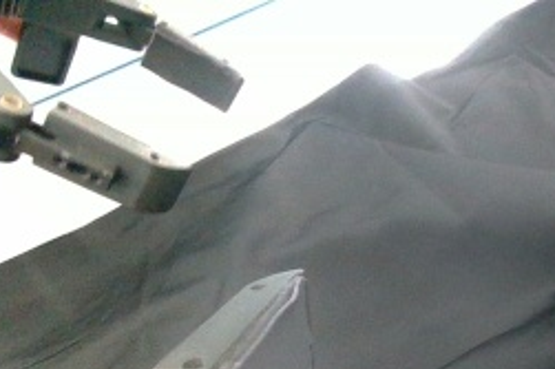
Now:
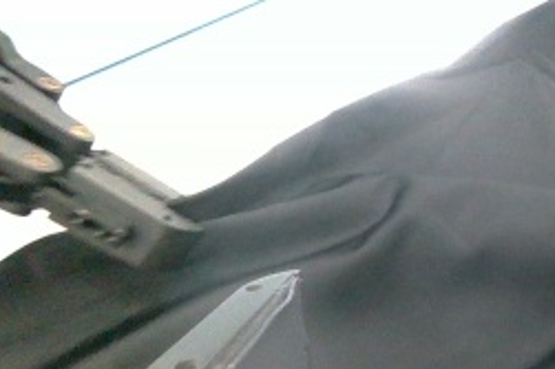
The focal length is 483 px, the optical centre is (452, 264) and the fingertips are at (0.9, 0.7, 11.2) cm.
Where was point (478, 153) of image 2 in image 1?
[473, 139]
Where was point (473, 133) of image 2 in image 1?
[468, 120]
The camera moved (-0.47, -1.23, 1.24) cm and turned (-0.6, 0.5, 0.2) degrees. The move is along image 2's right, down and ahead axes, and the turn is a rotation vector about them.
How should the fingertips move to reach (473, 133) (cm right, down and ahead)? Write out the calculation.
Match in image 1: (468, 120)
Lens distortion: small
Corrected for the turn = (468, 120) rotated by (0.6, -0.5, -0.2) degrees = (463, 114)
Parallax in y = 114 - 133 = -19 px
Pixels from centre = 114 - 264 = -150 px
Depth = (focal length × move down - pixels from centre × move ahead) / parallax = (483 × (-1.23) - (-150) × 1.24) / (-19) = (-594.09 - (-186)) / (-19) = -408.09 / (-19) = 21.5 cm
Right of the camera = (x - centre x) × depth / focal length = (473 - 452) × 21.5 / 483 = 0.9 cm
Down from the camera = (y - centre y) × depth / focal length = (133 - 264) × 21.5 / 483 = -5.8 cm
Offset = (right, down, depth) - fingertips = (0.9, -5.8, 21.5) - (0.9, 0.7, 11.2) = (0.0, -6.5, 10.3) cm
Between the fingers? no
